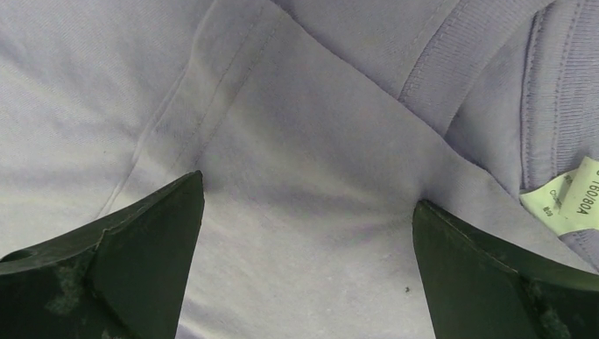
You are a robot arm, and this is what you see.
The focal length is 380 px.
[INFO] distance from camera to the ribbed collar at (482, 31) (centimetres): 11
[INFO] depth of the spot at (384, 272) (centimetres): 17
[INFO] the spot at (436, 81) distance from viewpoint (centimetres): 13
